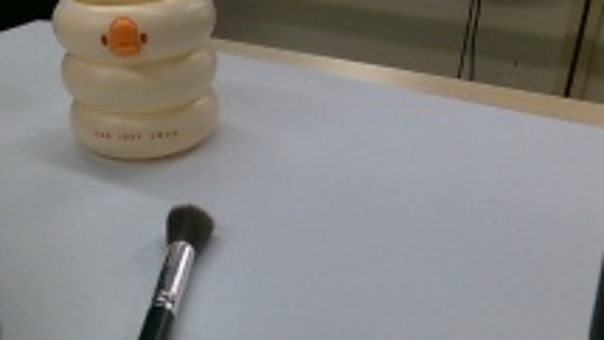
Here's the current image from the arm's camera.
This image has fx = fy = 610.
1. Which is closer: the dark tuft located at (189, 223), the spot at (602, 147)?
The dark tuft located at (189, 223) is the nearer one.
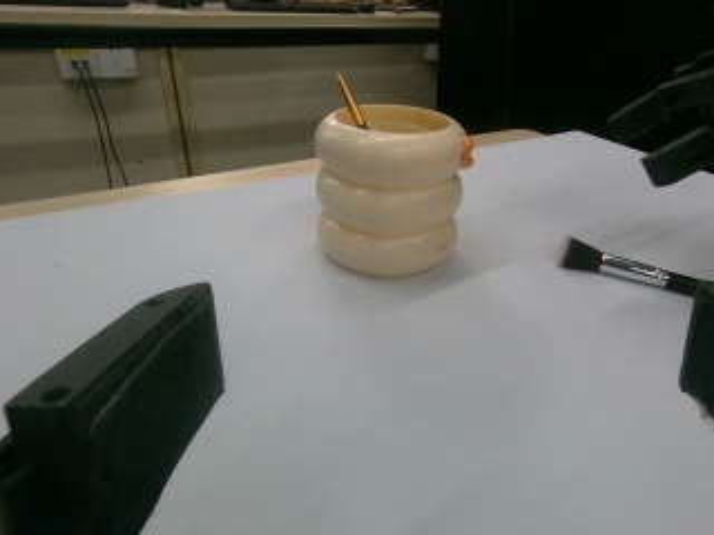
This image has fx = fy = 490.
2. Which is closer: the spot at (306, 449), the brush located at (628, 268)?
The spot at (306, 449) is the nearer one.
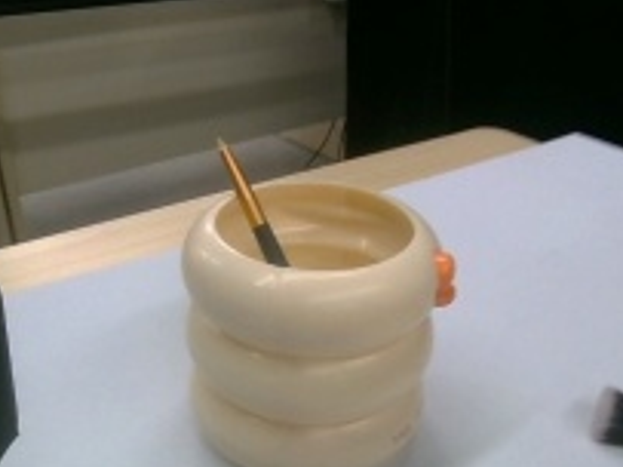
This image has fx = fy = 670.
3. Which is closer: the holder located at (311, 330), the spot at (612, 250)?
The holder located at (311, 330) is the nearer one.
